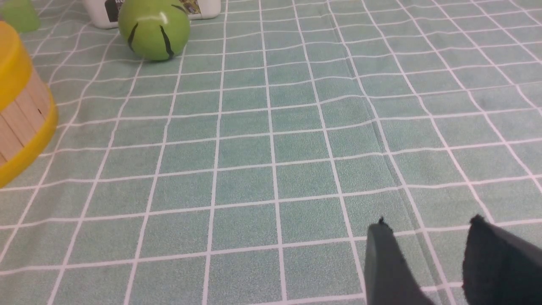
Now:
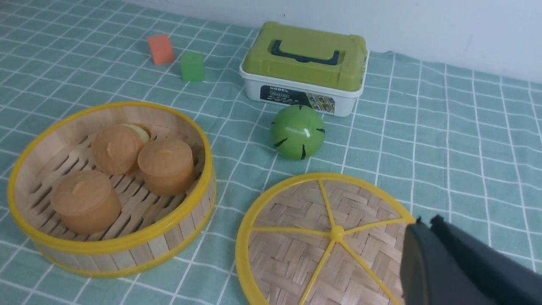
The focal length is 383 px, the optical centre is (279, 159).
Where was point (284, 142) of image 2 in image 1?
[136, 29]
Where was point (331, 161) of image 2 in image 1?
[208, 53]
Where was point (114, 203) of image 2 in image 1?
out of view
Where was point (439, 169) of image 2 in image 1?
[329, 30]
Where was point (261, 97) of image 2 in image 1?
[111, 19]
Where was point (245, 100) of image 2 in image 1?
[93, 29]
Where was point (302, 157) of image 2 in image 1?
[169, 52]
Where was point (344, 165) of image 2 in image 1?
[225, 53]
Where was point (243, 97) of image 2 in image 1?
[90, 27]
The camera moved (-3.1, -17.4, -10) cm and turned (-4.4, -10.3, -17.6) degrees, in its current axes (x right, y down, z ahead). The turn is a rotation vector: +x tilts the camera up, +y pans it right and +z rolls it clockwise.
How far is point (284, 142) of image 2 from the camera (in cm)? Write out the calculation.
Match in image 1: (136, 29)
Lens distortion: small
Without the rotation = (136, 29) rotated by (4.4, 10.3, 17.6) degrees = (255, -25)
Shift in y = -25 - 142 = -167 px
Pixels from centre = -25 - 159 = -184 px
Depth = (focal length × move down - pixels from centre × move ahead) / shift = (383 × (-17.4) - (-184) × (-10)) / (-167) = (-6664.2 - 1840) / (-167) = -8504.2 / (-167) = 50.9 cm
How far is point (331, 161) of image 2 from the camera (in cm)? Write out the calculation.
Match in image 1: (208, 53)
Lens distortion: small
Without the rotation = (208, 53) rotated by (4.4, 10.3, 17.6) degrees = (316, 16)
Shift in y = 16 - 161 = -145 px
Pixels from centre = 16 - 159 = -143 px
Depth = (focal length × move down - pixels from centre × move ahead) / shift = (383 × (-17.4) - (-143) × (-10)) / (-145) = (-6664.2 - 1430) / (-145) = -8094.2 / (-145) = 55.8 cm
